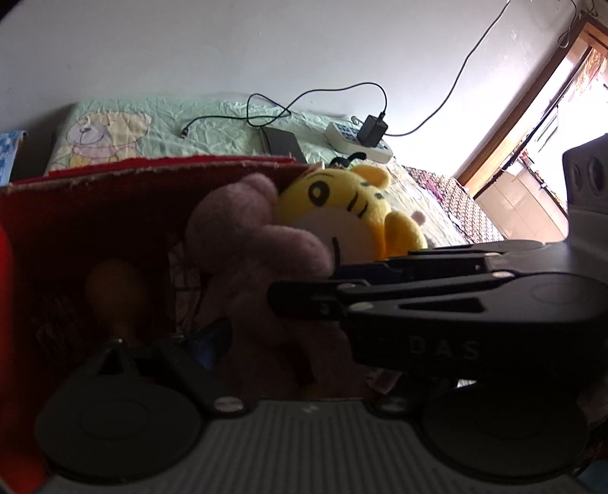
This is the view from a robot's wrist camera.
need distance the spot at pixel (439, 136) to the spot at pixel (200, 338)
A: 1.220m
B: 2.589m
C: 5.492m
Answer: A
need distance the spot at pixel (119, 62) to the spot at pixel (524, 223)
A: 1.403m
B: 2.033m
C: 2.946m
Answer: C
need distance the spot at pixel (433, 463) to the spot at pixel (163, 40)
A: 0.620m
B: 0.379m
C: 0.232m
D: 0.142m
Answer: A
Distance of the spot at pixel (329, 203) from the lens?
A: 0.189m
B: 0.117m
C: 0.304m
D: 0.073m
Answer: A
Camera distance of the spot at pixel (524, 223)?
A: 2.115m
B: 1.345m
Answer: A
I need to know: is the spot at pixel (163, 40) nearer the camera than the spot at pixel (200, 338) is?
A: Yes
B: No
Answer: B
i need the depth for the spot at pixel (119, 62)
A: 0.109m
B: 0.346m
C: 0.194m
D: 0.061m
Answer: B
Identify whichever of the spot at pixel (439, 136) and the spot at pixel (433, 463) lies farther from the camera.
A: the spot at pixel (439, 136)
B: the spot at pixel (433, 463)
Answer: A
